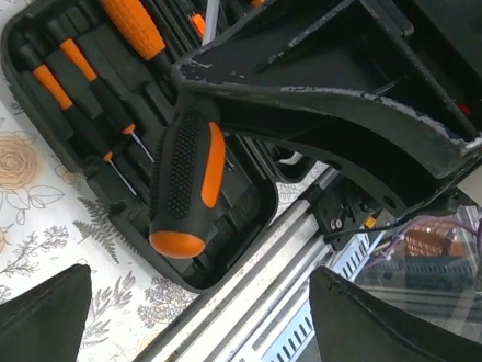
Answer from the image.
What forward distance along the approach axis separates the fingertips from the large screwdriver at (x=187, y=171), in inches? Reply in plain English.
Looking down the gripper's axis, the fingertips are behind the large screwdriver at (x=187, y=171) by 1.6 inches.

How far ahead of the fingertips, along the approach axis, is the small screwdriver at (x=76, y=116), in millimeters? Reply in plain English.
Moving straight along its axis, the tool tip reaches the level of the small screwdriver at (x=76, y=116) after 169 millimeters.

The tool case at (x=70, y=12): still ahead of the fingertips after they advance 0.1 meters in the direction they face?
Yes.

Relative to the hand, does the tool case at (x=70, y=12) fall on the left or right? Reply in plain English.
The side of the gripper that the tool case at (x=70, y=12) is on is the left.

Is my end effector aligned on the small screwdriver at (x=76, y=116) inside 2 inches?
No.

